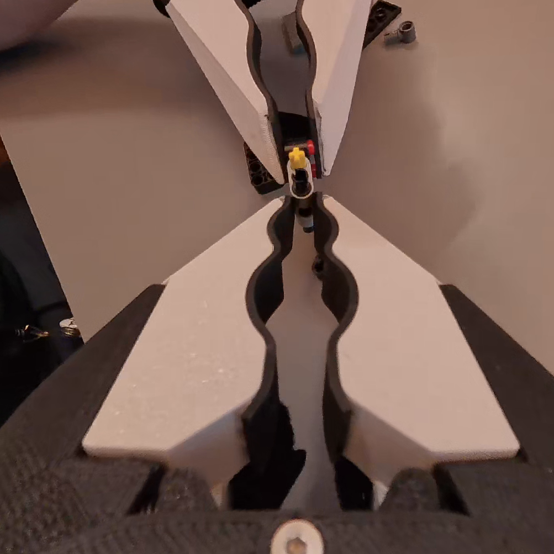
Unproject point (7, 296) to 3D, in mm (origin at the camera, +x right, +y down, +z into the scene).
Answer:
(-166, 10, 289)

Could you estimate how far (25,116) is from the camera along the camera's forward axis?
315mm

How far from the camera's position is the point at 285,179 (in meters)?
0.15

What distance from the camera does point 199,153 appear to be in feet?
0.80

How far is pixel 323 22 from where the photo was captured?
12.7 cm

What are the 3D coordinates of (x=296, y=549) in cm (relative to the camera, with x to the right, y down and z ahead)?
(0.3, 3.2, 5.5)

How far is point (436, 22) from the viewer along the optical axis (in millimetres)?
216

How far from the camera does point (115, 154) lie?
0.27 metres

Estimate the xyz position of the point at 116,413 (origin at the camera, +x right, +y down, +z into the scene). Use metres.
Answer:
(-0.024, 0.020, 0.072)

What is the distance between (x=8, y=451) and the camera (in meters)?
0.07

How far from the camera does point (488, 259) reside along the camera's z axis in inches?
6.61

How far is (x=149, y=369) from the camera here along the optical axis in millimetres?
78
